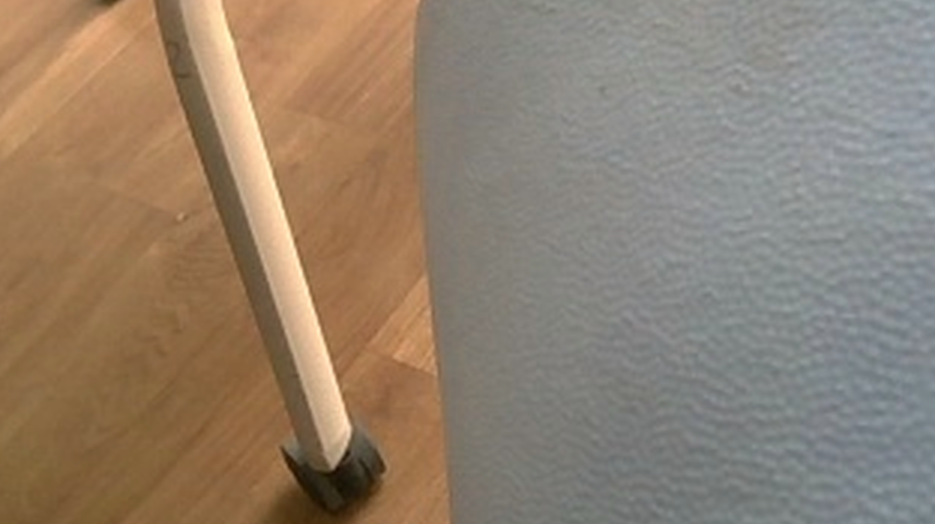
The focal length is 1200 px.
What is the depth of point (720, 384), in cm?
6.5
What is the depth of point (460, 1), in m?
0.092
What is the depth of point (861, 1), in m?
0.064
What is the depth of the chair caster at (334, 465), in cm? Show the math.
Physical span ≈ 5.1 cm
Edges: (300, 487), (374, 441)
Span in pixels = √((374 − 300)² + (487 − 441)²) = 87 px
Distance = focal length × physical span ÷ span in pixels = 1200 × 5.1 ÷ 87 = 70.3 cm
